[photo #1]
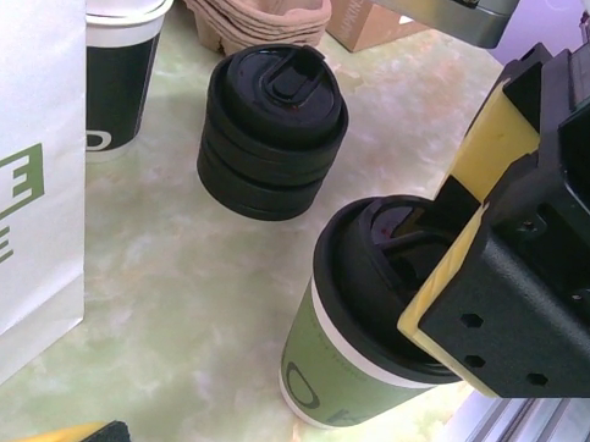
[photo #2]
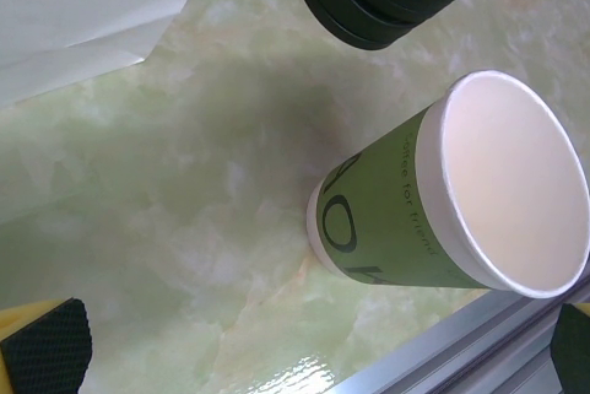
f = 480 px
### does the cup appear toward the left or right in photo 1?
Left

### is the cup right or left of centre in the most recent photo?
Right

